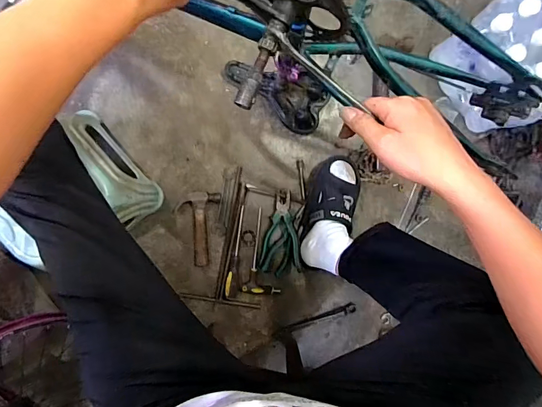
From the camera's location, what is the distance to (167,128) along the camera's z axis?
2.900 feet

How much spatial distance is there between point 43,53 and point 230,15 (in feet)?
1.369

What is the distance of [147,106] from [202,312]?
1.668ft

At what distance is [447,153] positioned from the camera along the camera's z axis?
36.1 centimetres

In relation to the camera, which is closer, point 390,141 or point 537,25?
point 390,141

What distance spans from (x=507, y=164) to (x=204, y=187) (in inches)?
30.20

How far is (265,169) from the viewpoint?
917 mm

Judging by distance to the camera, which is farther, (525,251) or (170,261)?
(170,261)

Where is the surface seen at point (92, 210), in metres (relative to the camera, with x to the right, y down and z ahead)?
(-0.285, 0.011, 0.586)

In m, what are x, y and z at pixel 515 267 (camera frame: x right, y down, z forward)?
(0.214, 0.056, 0.345)

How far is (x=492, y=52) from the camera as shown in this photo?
0.504 meters

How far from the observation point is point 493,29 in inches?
30.12

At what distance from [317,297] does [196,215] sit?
1.196ft

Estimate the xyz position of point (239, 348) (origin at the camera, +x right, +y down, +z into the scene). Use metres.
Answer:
(-0.078, 0.357, 0.928)

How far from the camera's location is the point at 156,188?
2.835 feet

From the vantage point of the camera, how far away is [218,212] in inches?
35.50

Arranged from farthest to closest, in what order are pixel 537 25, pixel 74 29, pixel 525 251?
pixel 537 25
pixel 525 251
pixel 74 29

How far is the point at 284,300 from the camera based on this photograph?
37.00 inches

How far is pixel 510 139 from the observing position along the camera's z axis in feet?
3.226

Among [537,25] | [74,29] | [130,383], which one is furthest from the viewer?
[537,25]

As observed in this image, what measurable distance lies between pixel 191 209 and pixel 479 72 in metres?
0.702

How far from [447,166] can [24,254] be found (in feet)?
2.281

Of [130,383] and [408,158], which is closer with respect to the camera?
[408,158]
